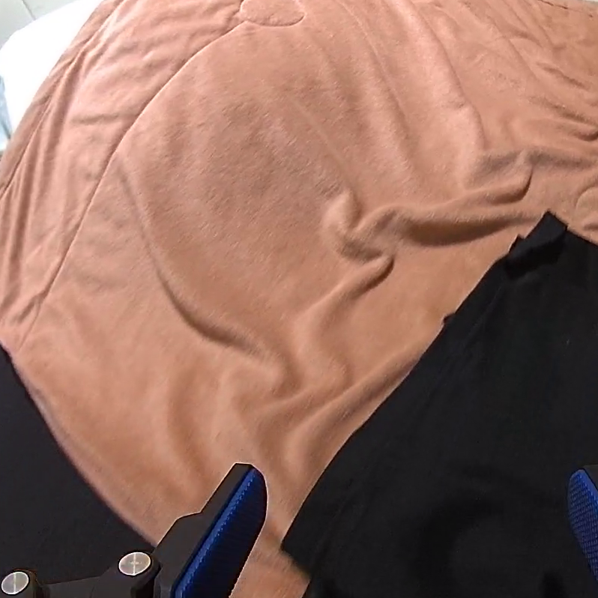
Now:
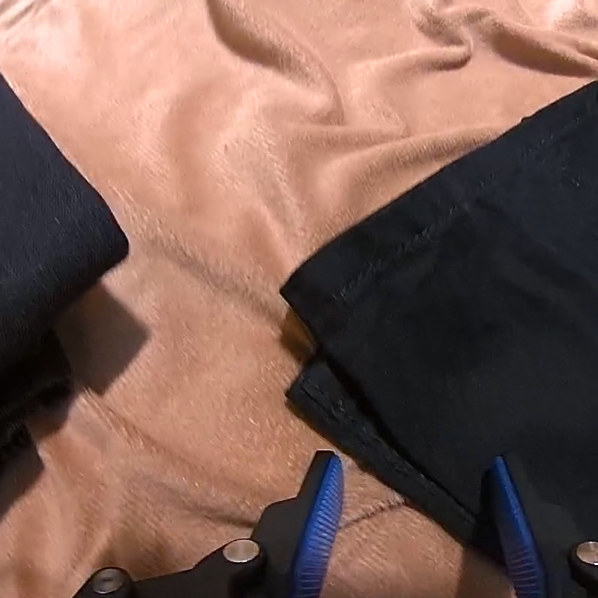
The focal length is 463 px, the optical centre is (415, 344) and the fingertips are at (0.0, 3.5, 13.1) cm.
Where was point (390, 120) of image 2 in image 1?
[331, 371]
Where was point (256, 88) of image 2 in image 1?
[226, 370]
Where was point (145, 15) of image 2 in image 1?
[123, 309]
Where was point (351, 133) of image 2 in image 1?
[301, 401]
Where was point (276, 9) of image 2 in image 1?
[219, 288]
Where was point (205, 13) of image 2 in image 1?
[168, 299]
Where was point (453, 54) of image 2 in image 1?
[375, 268]
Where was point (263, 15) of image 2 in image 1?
[210, 301]
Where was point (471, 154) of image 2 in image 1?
[398, 388]
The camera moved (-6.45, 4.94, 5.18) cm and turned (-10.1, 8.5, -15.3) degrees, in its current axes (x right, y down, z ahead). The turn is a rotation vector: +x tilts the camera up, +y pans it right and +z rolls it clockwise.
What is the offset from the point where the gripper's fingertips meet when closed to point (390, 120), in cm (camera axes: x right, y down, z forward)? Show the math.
Same point in image 1: (331, 371)
Lens distortion: too large to triangulate
Estimated depth ≈ 17.4 cm
Right of the camera ≈ -1.0 cm
Down from the camera ≈ -9.2 cm
From the fingertips = (right, down, depth) - fingertips = (-1.0, -9.2, 17.4) - (0.0, 3.5, 13.1) = (-1.0, -12.7, 4.3) cm
Between the fingers? no
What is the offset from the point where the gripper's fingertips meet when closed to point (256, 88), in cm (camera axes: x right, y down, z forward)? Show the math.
Same point in image 1: (226, 370)
Lens distortion: too large to triangulate
Estimated depth ≈ 16.2 cm
Right of the camera ≈ -6.6 cm
Down from the camera ≈ -10.6 cm
From the fingertips = (right, down, depth) - fingertips = (-6.6, -10.6, 16.2) - (0.0, 3.5, 13.1) = (-6.6, -14.1, 3.1) cm
Between the fingers? no
